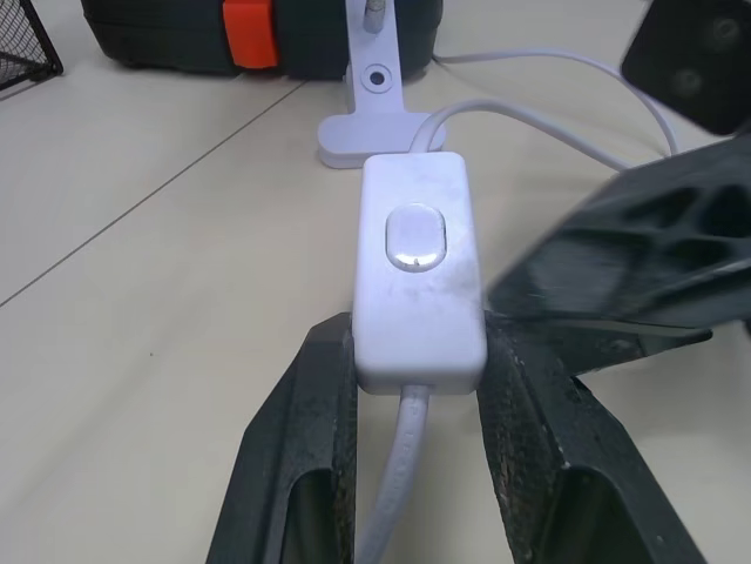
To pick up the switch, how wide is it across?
about 1.2 cm

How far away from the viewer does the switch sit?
about 8.9 cm

